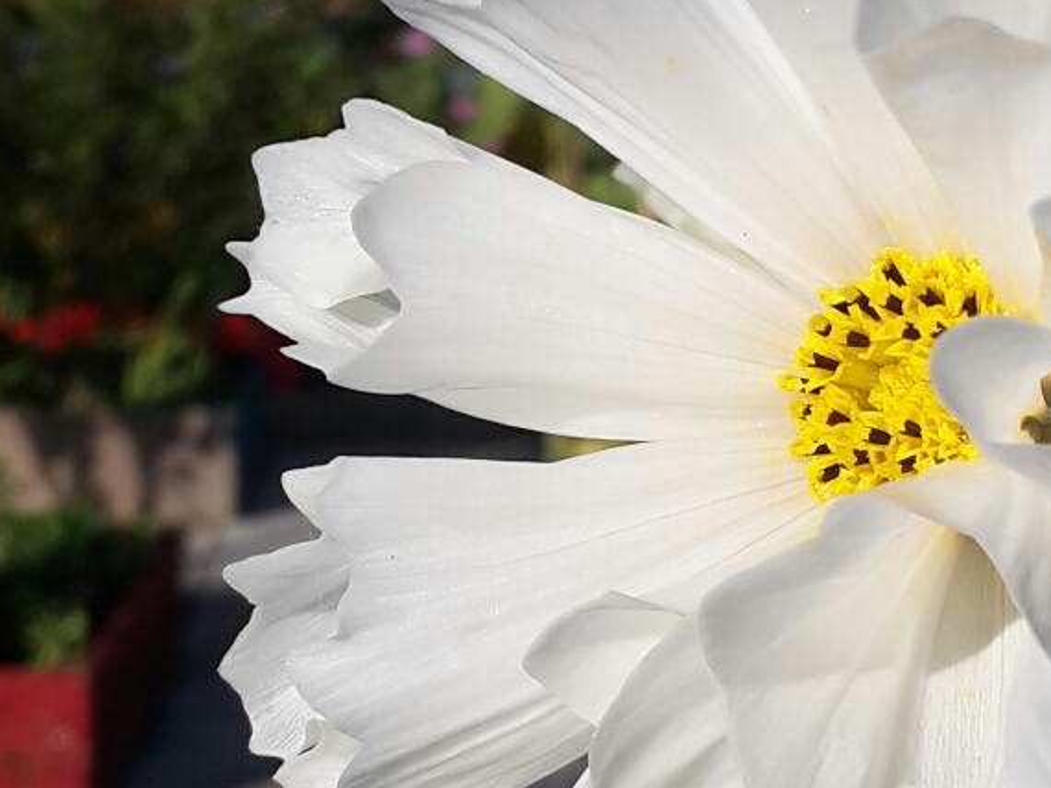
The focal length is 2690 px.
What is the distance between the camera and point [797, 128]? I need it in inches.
5.6 inches

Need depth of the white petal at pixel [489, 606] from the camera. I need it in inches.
5.5 inches

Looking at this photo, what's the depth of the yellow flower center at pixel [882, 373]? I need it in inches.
5.5 inches

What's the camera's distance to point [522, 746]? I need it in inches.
5.5 inches

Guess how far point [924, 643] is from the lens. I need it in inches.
5.4 inches

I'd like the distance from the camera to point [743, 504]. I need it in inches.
5.8 inches

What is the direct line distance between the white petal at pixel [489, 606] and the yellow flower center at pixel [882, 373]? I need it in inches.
0.9 inches

